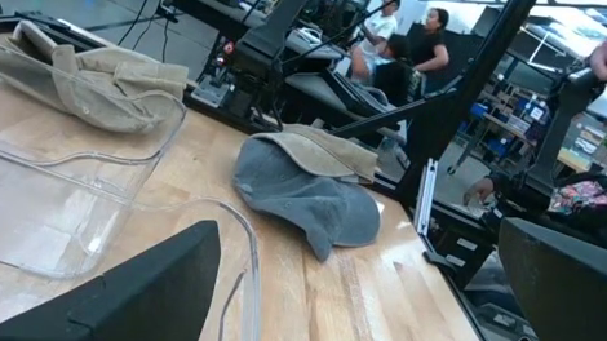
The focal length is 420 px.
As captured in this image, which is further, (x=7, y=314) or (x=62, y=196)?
(x=62, y=196)

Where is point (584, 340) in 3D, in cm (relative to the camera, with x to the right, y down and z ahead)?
(5.2, 3.2, 7.6)

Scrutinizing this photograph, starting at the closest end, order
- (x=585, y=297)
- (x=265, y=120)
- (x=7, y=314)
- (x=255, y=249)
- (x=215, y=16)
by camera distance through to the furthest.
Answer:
(x=585, y=297)
(x=7, y=314)
(x=255, y=249)
(x=265, y=120)
(x=215, y=16)

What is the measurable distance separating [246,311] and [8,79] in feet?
1.258

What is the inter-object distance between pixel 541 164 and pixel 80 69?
0.836 meters

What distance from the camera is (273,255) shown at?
0.453 m

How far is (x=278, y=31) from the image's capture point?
0.728m

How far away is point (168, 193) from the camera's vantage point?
1.514ft

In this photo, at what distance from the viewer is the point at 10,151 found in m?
0.396

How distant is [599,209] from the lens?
1.455 m

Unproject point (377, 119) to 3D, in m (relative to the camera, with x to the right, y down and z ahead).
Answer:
(0.139, -0.096, 0.778)

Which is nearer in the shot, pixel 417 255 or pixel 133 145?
pixel 133 145

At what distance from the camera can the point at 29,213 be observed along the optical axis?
0.340 meters

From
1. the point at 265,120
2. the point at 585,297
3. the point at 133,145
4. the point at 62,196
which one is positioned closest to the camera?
the point at 585,297

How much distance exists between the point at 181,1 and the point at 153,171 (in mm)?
823

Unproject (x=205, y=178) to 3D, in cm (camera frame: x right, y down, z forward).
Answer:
(-12.2, 1.0, 53.2)

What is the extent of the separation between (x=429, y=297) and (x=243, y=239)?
25.3cm

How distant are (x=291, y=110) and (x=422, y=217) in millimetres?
510

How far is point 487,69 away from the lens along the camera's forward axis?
2.416 ft

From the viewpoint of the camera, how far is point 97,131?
0.508 metres

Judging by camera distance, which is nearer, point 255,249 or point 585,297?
point 585,297

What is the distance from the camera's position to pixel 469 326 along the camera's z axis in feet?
1.686
